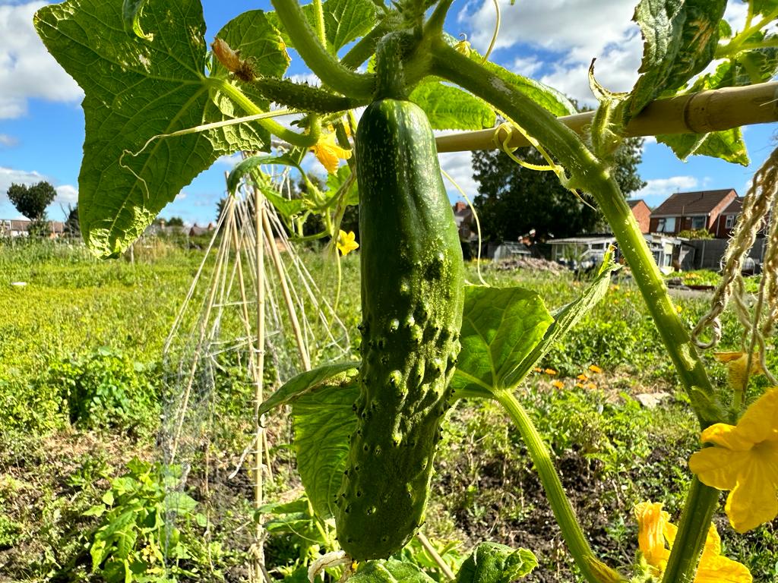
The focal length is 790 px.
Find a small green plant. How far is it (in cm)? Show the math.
Position in the image: (105, 389)
Endpoints: (49, 373), (158, 406)
Size in pixels = sqrt((158 - 49)^2 + (406 - 373)^2) = 114 px
Real size ≈ 50.0 cm
Depth = focal length * real size / size in pixels = 790 * 50.0 / 114 = 346.5 cm
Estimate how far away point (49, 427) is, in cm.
323.5
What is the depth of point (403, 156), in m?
1.040
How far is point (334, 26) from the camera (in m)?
1.297
